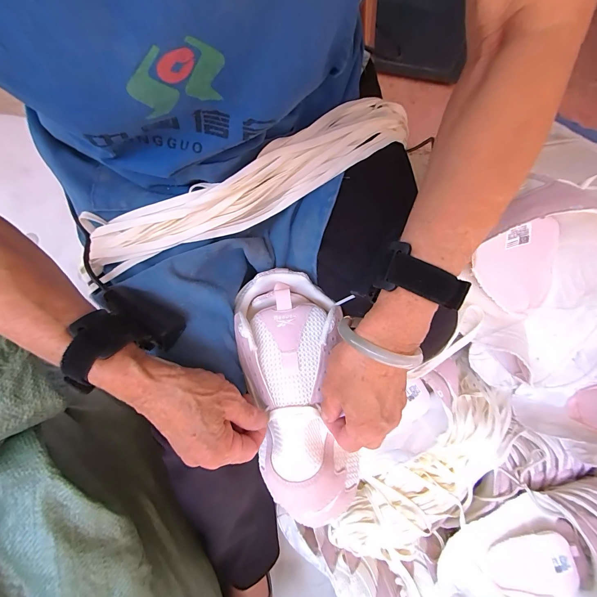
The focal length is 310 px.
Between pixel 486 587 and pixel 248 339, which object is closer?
pixel 248 339

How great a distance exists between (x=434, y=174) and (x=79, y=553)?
455 millimetres

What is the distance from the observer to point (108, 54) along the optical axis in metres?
0.170

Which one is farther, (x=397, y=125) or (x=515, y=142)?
(x=397, y=125)

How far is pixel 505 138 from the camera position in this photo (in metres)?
0.176

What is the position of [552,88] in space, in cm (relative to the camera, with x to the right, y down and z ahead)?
(14.1, -11.7, 17.2)

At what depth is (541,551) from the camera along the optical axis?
1.489 feet

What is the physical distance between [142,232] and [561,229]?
1.397 feet

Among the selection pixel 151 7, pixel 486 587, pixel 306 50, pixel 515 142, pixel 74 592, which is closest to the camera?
pixel 151 7

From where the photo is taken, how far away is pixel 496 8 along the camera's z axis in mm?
165

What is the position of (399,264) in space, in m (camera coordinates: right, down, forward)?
(0.069, -0.023, 0.211)

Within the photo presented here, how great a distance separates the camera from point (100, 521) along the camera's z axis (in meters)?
0.315

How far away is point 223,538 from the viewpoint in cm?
43.4

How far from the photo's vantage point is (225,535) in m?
0.429

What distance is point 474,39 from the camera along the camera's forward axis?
187 mm

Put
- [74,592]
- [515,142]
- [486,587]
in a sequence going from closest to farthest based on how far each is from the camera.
[515,142] < [74,592] < [486,587]

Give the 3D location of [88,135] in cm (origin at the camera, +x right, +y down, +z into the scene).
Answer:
(-15.6, -12.2, 23.0)

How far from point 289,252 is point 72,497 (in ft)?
1.094

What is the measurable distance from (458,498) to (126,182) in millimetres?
645

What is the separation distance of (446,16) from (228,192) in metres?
0.678

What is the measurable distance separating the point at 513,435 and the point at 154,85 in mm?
653

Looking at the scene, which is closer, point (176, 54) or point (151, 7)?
point (151, 7)

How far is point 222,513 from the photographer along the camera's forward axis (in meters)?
0.389
